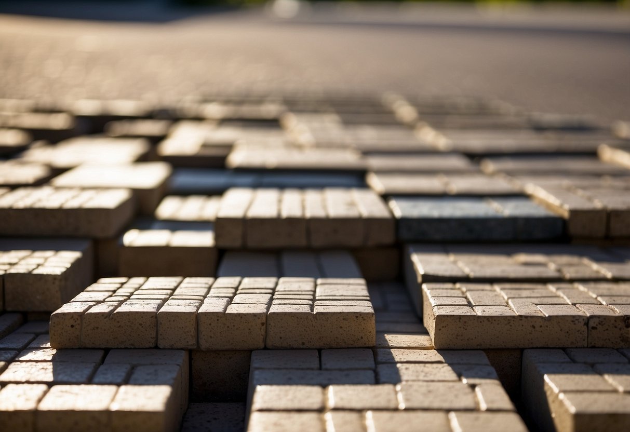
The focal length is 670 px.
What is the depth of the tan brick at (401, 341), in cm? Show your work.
Endpoints: (376, 340), (431, 341)
True span ≈ 23.9 cm
Span in pixels = √((431 - 376)² + (341 - 340)²) = 55 px
Distance from the camera = focal length · true span / span in pixels = 670 · 23.9 / 55 = 291.1 cm
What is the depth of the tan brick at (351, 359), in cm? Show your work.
Endpoints: (321, 358), (373, 358)
True span ≈ 21.0 cm
Span in pixels = 373 - 321 = 52 px
Distance from the camera = focal length · true span / span in pixels = 670 · 21.0 / 52 = 270.6 cm
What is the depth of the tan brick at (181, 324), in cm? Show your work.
Endpoints: (179, 299), (178, 348)
True span ≈ 19.6 cm
Span in pixels = √((179 - 178)² + (348 - 299)²) = 49 px
Distance from the camera = focal length · true span / span in pixels = 670 · 19.6 / 49 = 268.0 cm
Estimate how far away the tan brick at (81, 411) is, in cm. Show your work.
Endpoints: (37, 407), (109, 407)
True span ≈ 24.0 cm
Span in pixels = 109 - 37 = 72 px
Distance from the camera = focal length · true span / span in pixels = 670 · 24.0 / 72 = 223.3 cm
